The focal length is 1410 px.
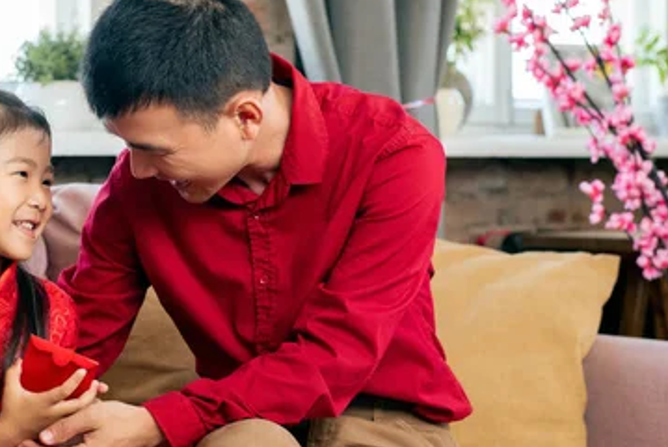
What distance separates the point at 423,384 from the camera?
6.49 feet

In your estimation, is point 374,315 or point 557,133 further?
point 557,133

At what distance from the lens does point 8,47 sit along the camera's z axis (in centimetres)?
347

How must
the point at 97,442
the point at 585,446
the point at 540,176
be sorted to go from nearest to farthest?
the point at 97,442 → the point at 585,446 → the point at 540,176

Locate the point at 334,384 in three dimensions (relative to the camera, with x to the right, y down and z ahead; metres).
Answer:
(0.00, 0.21, 1.82)

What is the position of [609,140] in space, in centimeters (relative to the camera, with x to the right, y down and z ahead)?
(49, -15, 253)

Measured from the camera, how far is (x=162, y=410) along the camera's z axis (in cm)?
172

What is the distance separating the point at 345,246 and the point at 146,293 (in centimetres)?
47

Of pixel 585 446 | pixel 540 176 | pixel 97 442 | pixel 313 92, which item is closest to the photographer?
pixel 97 442

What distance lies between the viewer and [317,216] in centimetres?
193

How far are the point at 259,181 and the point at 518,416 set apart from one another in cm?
69

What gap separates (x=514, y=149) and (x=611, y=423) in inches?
73.2

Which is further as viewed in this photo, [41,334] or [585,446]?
[585,446]

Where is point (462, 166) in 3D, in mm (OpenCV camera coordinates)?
(383, -170, 4241)

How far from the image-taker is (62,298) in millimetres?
1912

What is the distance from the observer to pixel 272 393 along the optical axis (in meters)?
1.78

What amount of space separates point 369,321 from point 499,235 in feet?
7.96

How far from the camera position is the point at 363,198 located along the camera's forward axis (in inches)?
75.5

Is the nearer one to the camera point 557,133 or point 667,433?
point 667,433

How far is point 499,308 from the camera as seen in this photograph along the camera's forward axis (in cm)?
244

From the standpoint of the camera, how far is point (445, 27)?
3.70 meters

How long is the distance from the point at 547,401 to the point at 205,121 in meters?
0.89

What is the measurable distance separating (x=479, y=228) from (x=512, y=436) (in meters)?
2.01
